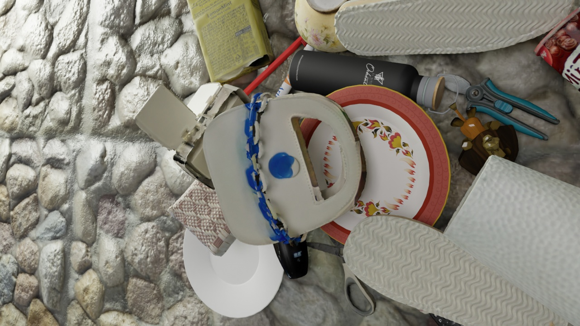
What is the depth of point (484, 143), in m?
0.47
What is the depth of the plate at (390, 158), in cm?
57.1
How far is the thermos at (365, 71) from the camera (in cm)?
57.4
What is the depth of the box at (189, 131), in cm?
60.8
